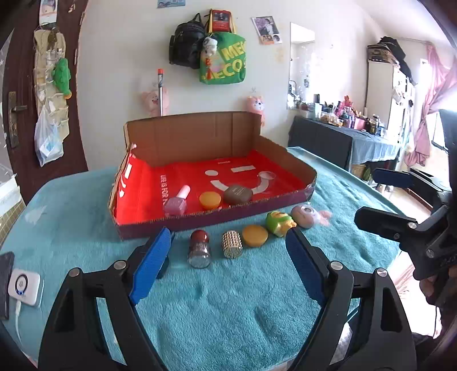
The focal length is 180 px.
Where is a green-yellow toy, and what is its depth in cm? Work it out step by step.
Pixel: (278, 222)
Edge pixels: (268, 230), (288, 214)
Span in the image = √((288 − 268)² + (230 − 214)²) = 26 px
Actual span ≈ 3.7 cm
Distance = focal length × actual span ÷ span in the image = 180 × 3.7 ÷ 26 = 25.6 cm
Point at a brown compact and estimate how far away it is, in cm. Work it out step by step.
Pixel: (237, 195)
Edge pixels: (223, 194), (252, 194)
Span in the image = 252 − 223 = 29 px
Actual span ≈ 5.4 cm
Distance = focal length × actual span ÷ span in the image = 180 × 5.4 ÷ 29 = 33.5 cm
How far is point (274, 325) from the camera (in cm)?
13.3
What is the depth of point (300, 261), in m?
0.09
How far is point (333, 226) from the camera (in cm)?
26.9
